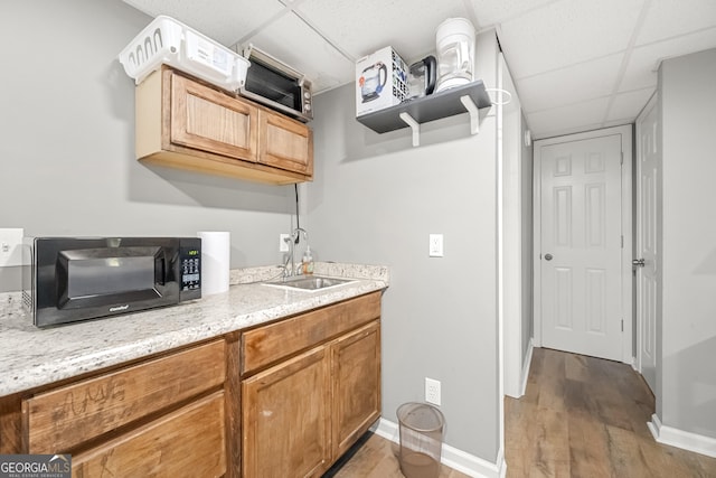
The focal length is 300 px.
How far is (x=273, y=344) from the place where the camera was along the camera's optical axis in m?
1.17

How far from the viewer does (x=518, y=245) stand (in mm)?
2277

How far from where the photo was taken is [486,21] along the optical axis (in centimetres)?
151

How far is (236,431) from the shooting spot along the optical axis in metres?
1.06

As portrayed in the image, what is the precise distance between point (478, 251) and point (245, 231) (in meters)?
1.37

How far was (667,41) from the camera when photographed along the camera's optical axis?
164cm

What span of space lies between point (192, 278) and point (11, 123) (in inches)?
33.3

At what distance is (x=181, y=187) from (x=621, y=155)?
12.1 ft

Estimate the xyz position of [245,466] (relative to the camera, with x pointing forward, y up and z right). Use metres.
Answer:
(1.07, -0.80, -0.40)

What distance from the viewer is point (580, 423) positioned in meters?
1.96

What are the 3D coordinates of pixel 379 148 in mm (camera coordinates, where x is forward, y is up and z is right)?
(1927, 577, 139)

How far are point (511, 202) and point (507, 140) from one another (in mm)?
461

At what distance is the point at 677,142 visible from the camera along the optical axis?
1755 millimetres

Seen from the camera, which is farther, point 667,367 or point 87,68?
point 667,367

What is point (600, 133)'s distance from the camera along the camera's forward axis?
2.96m

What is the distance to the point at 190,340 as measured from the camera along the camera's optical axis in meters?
0.90

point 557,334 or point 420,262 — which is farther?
point 557,334

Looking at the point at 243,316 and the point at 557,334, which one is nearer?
the point at 243,316

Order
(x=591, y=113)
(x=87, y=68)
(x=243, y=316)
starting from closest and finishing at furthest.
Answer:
(x=243, y=316)
(x=87, y=68)
(x=591, y=113)

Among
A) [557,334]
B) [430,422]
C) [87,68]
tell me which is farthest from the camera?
[557,334]

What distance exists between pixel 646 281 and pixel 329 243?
2680mm

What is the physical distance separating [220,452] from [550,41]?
2.42 m

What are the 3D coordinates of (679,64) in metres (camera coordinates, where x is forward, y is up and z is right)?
(1.76, 1.02, 1.87)
